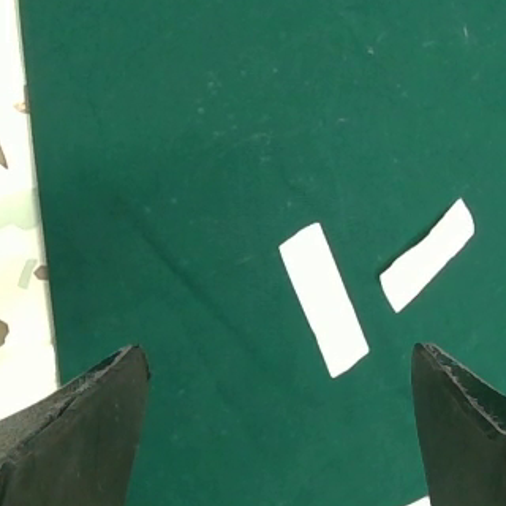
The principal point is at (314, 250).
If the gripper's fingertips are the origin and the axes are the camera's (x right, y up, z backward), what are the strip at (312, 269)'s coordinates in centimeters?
(0.7, 1.6, -12.8)

